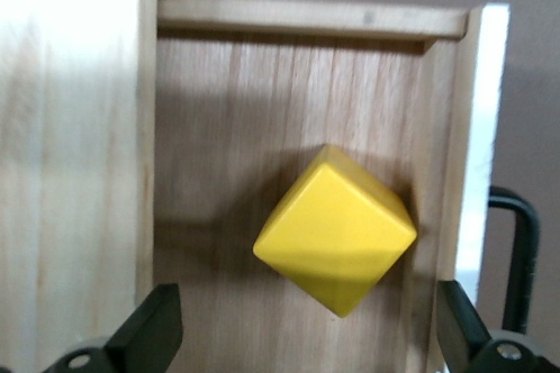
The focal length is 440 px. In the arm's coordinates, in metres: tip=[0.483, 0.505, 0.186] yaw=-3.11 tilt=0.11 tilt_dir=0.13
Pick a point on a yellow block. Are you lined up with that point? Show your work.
Yellow block: pixel (335, 230)
Spot straight below the gripper: (313, 278)
Gap right in the picture ≈ 0.010 m
Gap up in the picture ≈ 0.020 m
Picture right, in the arm's axes = (cos(yaw), sin(yaw)) = (cos(-3.11), sin(-3.11)) = (-1.000, -0.032)
Picture up, in the arm's axes = (-sin(yaw), cos(yaw)) = (0.032, -1.000)
Move = gap right × picture right + gap up × picture up = 0.010 × (-1.000, -0.032) + 0.020 × (0.032, -1.000) = (-0.009, -0.020) m
Target = tip + move = (0.483, 0.505) + (-0.009, -0.020) = (0.474, 0.485) m
Length of the move = √((-0.009)² + (-0.020)²) = 0.022 m
Lined up (within 0.02 m)? 0.022 ≥ 0.02, so no
